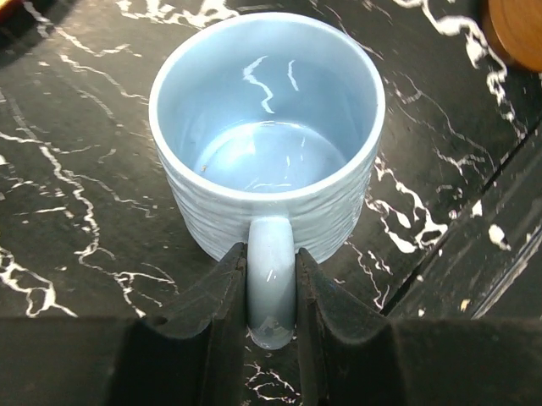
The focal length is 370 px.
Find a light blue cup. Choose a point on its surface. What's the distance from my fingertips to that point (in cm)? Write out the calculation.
Where the fingertips would meet: at (271, 250), depth ≈ 14.9 cm
Light blue cup: at (267, 103), depth ≈ 18.5 cm
Ahead = object depth − fingertip depth = 18.5 − 14.9 = 3.6 cm
Right of the fingertips ≈ -0.3 cm
Down from the fingertips ≈ -7.0 cm
Distance = √(ahead² + right² + down²) = √(3.6² + (-0.3)² + (-7.0)²) = 7.9 cm
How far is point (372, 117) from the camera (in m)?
0.143
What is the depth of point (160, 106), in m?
0.138
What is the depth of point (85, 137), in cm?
24.2
